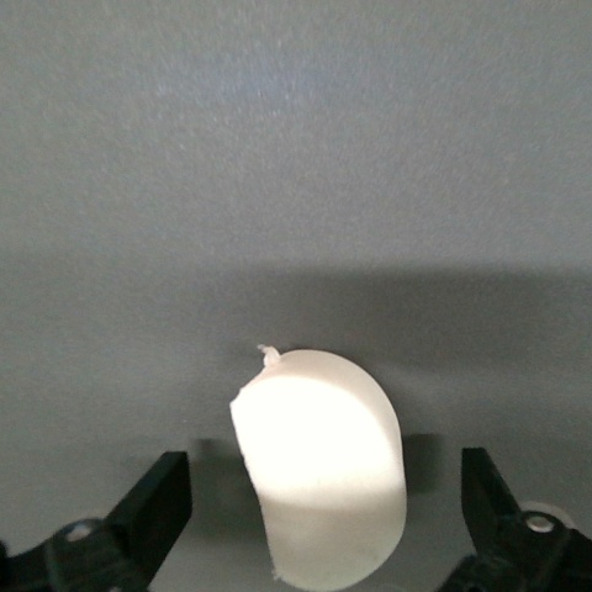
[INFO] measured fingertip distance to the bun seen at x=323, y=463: 4.2 centimeters
